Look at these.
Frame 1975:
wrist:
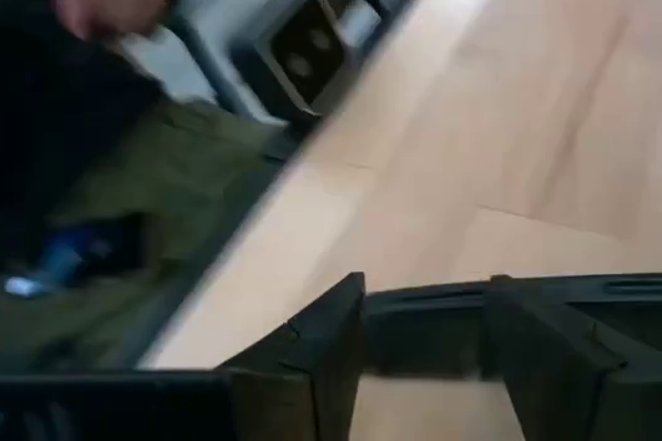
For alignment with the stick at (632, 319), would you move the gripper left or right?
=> Right.
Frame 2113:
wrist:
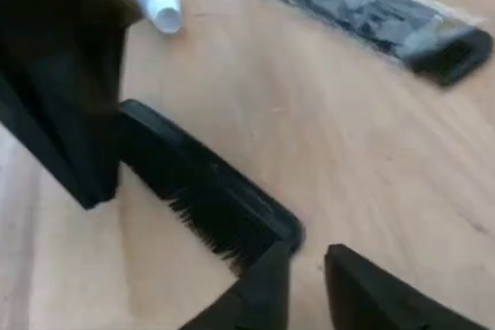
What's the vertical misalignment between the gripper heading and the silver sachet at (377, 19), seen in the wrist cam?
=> Up 69 mm.
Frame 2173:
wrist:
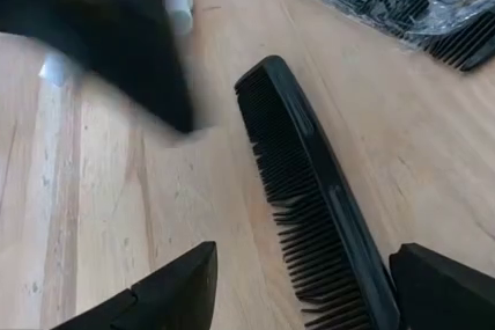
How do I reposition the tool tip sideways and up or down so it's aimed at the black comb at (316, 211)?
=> Right 6 mm / up 4 mm.
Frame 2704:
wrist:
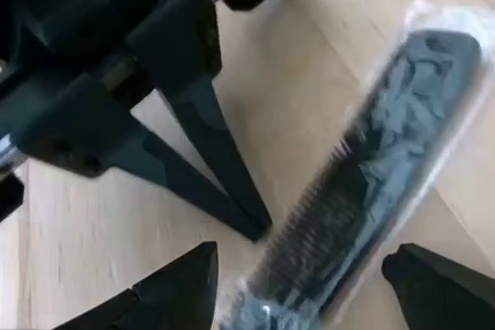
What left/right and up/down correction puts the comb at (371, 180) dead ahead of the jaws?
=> Right 21 mm / up 18 mm.
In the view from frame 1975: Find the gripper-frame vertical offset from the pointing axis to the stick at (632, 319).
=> Down 5 mm.
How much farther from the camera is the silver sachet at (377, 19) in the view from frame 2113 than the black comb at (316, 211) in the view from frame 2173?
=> 44 mm.
